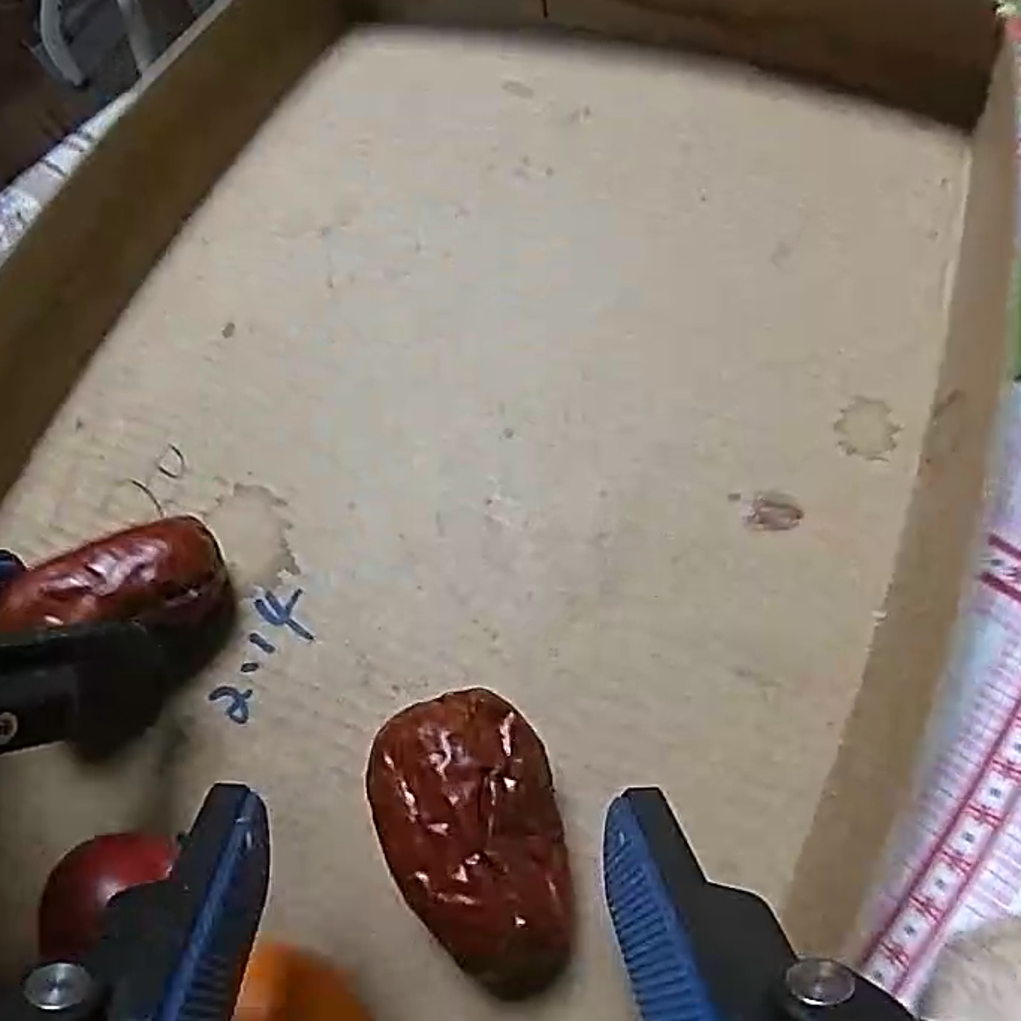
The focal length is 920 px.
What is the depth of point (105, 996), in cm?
7.7
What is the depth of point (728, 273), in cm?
18.8
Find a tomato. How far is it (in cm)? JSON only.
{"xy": [110, 863], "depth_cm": 14.1}
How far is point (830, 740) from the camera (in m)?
0.147
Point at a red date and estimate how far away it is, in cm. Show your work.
Location: (460, 782)
Endpoints: (390, 867), (562, 826)
Span in pixels = √((562 − 390)² + (867 − 826)²) = 177 px
Physical span ≈ 2.7 cm
Distance from the camera = focal length × physical span / span in pixels = 920 × 2.7 / 177 = 14.0 cm
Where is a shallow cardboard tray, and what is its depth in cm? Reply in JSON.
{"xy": [593, 363], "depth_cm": 18.6}
